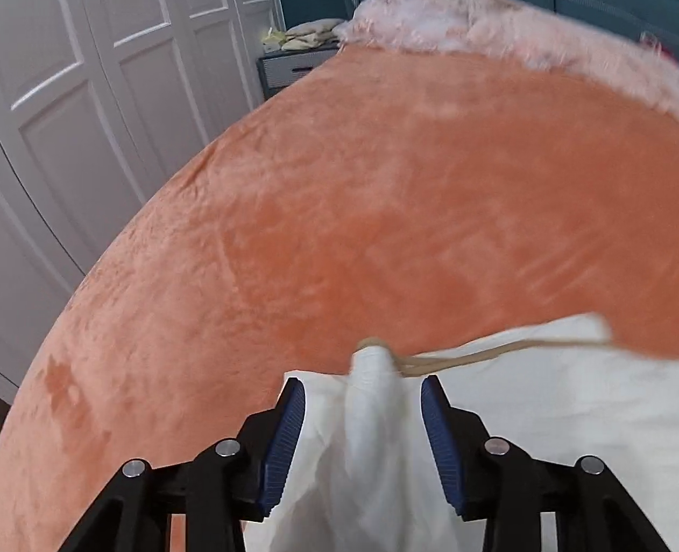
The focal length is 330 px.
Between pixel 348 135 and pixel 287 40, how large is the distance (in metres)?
1.395

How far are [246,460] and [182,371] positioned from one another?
0.169 meters

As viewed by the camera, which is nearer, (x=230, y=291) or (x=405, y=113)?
(x=230, y=291)

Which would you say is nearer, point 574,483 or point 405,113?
point 574,483

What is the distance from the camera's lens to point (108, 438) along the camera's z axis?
17.6 cm

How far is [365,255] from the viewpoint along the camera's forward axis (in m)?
0.270

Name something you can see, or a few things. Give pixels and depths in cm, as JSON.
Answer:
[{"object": "bedside cabinet", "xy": [292, 69], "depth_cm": 140.1}, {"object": "orange bed cover", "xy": [416, 228], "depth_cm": 28.7}]

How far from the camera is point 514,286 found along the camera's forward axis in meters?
0.232

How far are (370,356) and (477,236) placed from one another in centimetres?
16.1

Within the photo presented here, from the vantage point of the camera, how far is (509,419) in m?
0.146

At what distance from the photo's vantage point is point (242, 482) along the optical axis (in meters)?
0.065

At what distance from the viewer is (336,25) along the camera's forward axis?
125.1 cm

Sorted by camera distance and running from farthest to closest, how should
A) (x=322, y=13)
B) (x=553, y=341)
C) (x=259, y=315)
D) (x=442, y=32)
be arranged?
(x=322, y=13)
(x=442, y=32)
(x=259, y=315)
(x=553, y=341)

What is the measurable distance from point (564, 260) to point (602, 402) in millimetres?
147

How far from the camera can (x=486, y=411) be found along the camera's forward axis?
15.3cm

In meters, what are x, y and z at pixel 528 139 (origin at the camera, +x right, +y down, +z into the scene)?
(0.270, -0.205, 0.400)

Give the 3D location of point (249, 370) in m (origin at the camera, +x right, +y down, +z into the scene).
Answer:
(-0.060, 0.061, 0.209)

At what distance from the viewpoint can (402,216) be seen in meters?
0.300
